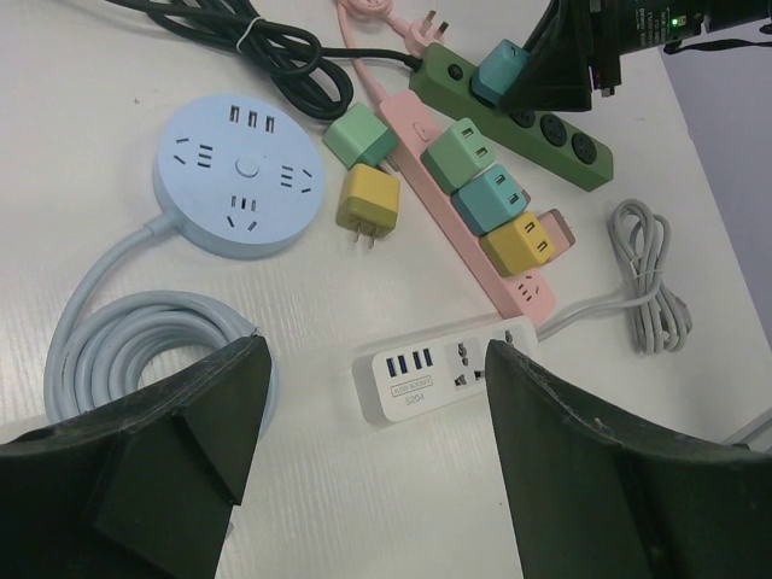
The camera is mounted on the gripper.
Which side of the round blue socket at (239, 169) would I tap, right or left as seen in the image, to move it closer to the teal plug at (460, 153)?
left
If the round blue socket at (239, 169) rolls and bumps the white power strip at (408, 380), does the white power strip at (408, 380) get pushed left or right as the camera sees it?
right
If you push the dark green plastic power strip at (580, 159) sideways from its left side, as seen from the camera, does it move toward the gripper or away from the gripper?
away from the gripper
Reading the image from right to left, which do you come to first, the yellow plug at (368, 208) or the dark green plastic power strip at (580, 159)?
the dark green plastic power strip
